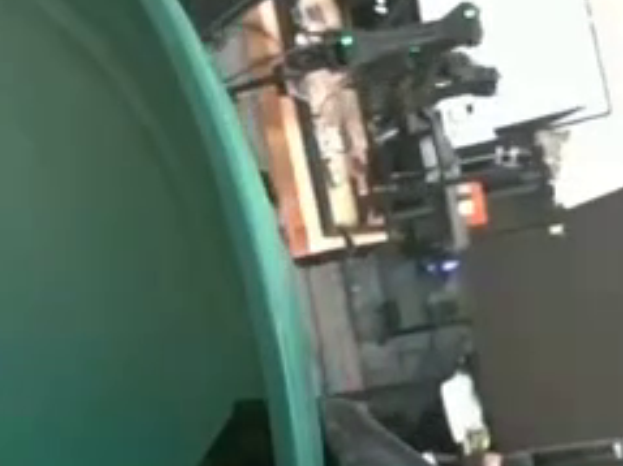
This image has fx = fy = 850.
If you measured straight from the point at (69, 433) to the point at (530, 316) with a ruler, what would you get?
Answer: about 393.7 centimeters
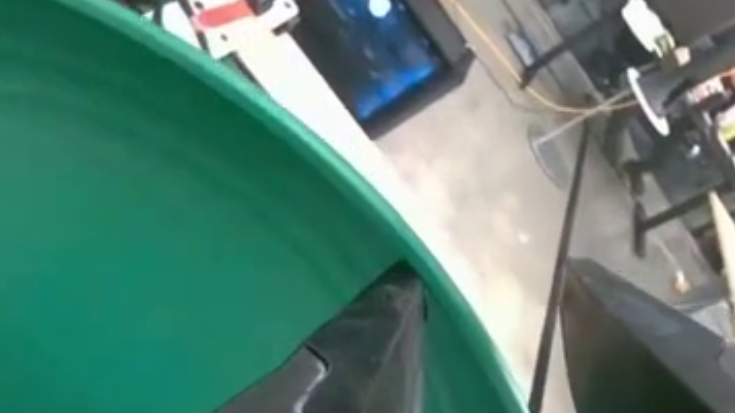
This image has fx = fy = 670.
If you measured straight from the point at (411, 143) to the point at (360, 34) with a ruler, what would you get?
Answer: about 58.8 centimeters
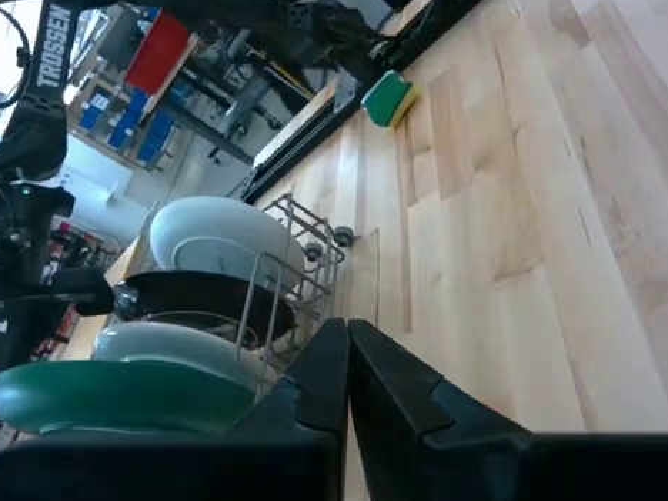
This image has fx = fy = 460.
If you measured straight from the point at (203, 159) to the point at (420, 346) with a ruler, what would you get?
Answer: about 490.5 centimeters
